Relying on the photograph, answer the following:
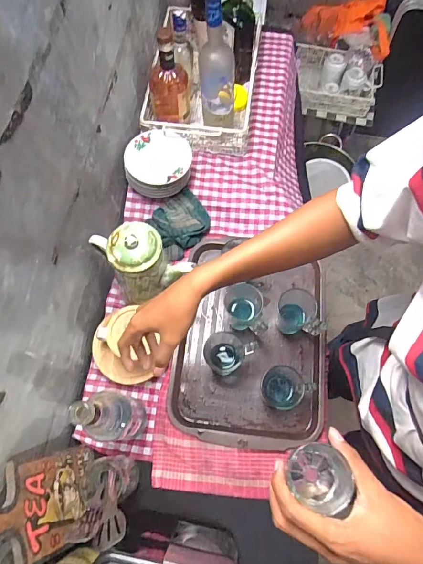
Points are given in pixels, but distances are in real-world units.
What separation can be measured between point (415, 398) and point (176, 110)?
2.727 feet

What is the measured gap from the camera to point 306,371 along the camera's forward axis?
754 millimetres

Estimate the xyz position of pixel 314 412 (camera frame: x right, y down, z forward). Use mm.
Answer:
(201, 256, 720)

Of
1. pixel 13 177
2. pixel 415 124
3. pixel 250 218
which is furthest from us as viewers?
pixel 250 218

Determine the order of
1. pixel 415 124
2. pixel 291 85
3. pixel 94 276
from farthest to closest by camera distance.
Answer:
pixel 291 85
pixel 94 276
pixel 415 124

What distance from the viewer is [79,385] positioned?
0.738 metres

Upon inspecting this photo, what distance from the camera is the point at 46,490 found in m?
0.557

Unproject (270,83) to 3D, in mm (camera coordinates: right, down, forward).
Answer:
(162, -548, 1014)

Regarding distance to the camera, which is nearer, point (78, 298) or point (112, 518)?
point (112, 518)

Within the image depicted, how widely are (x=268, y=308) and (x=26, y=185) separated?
52.0 centimetres

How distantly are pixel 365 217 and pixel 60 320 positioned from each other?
516mm

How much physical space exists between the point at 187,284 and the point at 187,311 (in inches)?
1.29

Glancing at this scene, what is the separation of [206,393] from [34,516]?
0.342 m

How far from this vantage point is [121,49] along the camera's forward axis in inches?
30.00

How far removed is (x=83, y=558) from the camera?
58.0 centimetres

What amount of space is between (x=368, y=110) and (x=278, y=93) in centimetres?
62.9

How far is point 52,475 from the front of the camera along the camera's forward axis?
1.896ft

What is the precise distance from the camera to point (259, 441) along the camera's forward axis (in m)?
0.695

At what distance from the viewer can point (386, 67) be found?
1.526 meters

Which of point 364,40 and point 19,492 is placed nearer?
point 19,492

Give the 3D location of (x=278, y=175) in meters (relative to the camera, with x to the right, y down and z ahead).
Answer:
(0.170, -0.269, 0.932)

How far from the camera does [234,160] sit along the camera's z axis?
917 mm

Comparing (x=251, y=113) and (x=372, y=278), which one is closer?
(x=251, y=113)
